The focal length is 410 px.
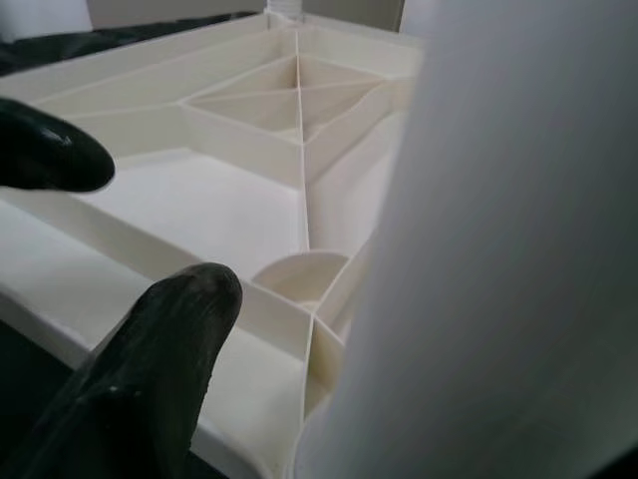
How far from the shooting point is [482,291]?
0.201 feet

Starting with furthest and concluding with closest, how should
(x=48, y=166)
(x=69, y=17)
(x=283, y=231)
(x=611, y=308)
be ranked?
(x=69, y=17), (x=283, y=231), (x=48, y=166), (x=611, y=308)

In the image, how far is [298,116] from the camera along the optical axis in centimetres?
29.8

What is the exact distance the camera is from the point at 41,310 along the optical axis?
0.422ft

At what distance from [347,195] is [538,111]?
0.559ft

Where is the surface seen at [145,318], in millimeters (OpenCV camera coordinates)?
(-29, 14, 66)

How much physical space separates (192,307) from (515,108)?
0.202 feet

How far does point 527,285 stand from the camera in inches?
2.28

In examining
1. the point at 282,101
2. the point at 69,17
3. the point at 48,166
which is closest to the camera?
the point at 48,166

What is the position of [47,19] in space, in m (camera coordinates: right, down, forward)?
(-0.275, -0.218, 0.409)

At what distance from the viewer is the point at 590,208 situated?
5.1 centimetres

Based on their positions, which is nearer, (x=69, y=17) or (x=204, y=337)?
(x=204, y=337)

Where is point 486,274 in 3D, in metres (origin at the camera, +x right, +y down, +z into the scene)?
(0.025, 0.006, 0.061)

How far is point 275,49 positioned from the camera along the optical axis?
1.319 feet

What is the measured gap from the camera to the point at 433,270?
0.229ft

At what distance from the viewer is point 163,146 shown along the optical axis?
0.836 feet

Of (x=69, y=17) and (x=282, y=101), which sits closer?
(x=282, y=101)

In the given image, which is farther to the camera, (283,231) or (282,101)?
(282,101)

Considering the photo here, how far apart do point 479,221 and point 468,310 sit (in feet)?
0.046

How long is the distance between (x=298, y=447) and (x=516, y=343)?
6.8 cm

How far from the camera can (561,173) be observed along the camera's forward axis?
53mm

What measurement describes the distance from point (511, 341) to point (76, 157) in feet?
0.400

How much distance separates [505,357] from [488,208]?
0.075 feet
